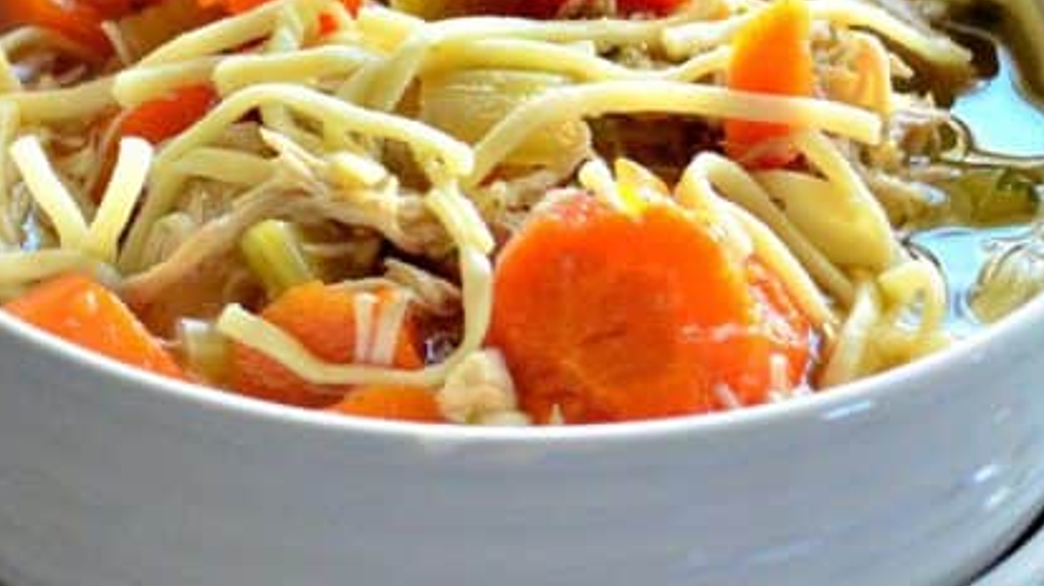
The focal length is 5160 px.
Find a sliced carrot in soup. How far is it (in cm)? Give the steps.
Location: (638, 314)
Edge pixels: (491, 284), (815, 354)
Size in the image = √((815 − 491)² + (354 − 284)²) = 331 px
True size ≈ 3.3 cm
Distance from the camera = focal length × true size ÷ size in the image = 5160 × 3.3 ÷ 331 = 51.4 cm
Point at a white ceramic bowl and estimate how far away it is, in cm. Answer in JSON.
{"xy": [395, 493], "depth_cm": 48.9}
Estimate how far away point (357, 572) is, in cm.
49.7
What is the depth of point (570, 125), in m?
0.542
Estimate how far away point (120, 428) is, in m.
0.496
